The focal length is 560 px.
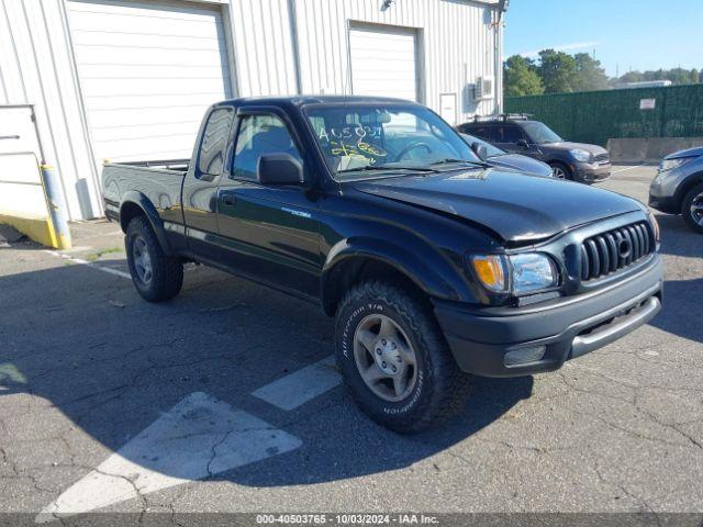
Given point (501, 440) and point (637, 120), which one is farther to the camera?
point (637, 120)

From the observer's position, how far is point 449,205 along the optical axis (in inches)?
119

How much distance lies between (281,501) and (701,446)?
2.18m

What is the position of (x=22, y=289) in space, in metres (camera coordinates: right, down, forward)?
(-3.77, 0.30, 6.42)

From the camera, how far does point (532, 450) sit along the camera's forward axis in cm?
296

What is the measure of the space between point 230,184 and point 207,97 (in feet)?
27.8

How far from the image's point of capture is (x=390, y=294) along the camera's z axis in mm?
3014

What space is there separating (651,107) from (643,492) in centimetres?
2103

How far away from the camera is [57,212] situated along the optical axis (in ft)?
27.5

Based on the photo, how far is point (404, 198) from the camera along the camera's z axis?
3.17 m

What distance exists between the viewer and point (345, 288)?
3.52 metres

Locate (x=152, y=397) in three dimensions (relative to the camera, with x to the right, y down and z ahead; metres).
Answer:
(-1.32, 0.89, 3.69)

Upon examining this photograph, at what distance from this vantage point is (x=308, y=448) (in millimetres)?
3051

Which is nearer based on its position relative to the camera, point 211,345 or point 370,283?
point 370,283

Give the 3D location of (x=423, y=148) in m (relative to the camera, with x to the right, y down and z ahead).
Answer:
(0.54, -0.86, 4.18)

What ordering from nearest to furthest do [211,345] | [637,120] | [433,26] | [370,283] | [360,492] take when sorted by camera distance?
[360,492], [370,283], [211,345], [433,26], [637,120]

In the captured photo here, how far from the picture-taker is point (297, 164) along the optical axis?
3.50 m

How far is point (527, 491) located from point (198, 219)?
10.9 ft

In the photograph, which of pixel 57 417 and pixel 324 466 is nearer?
pixel 324 466

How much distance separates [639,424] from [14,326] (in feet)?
17.0

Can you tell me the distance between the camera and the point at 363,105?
164 inches

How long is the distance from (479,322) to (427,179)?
1265 mm

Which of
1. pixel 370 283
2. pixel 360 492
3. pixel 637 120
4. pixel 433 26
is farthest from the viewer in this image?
pixel 637 120
